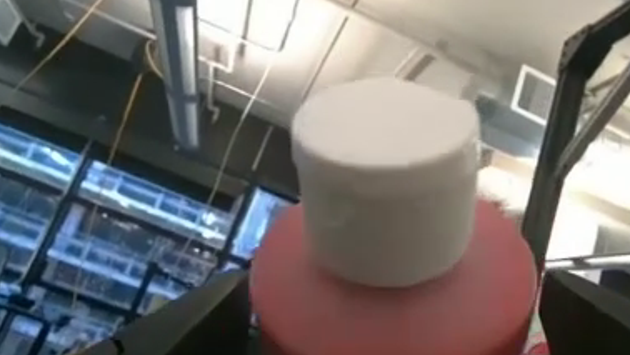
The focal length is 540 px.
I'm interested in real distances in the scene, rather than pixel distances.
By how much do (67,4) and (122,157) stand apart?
123.8 centimetres

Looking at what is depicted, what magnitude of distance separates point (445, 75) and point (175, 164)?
97.08 inches

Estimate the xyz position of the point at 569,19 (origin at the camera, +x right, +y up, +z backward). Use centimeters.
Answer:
(125.8, 78.4, -258.9)

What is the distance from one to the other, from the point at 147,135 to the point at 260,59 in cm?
133.0

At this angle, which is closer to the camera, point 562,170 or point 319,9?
point 562,170

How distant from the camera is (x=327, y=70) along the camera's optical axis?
3.916m

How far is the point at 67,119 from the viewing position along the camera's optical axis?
15.108ft

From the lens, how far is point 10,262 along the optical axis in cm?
431.4

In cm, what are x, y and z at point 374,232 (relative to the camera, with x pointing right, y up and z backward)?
(0.9, -0.8, -7.9)

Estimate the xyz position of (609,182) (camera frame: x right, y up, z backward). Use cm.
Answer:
(197.6, -3.3, -346.8)

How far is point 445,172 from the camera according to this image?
0.245 ft

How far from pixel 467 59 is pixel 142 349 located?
3.373 metres

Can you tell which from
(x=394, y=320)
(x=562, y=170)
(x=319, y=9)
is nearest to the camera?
(x=394, y=320)

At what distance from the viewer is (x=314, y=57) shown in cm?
380.1

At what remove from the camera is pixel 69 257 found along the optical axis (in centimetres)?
439.0

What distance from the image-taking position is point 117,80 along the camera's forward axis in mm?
4776

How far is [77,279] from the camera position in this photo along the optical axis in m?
4.352

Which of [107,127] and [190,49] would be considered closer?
[190,49]

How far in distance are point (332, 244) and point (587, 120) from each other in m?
0.752

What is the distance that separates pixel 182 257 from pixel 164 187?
2.012 feet

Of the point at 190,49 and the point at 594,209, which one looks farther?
the point at 594,209

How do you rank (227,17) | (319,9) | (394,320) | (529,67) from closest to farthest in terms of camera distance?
1. (394,320)
2. (529,67)
3. (319,9)
4. (227,17)

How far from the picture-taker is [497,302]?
8.3cm
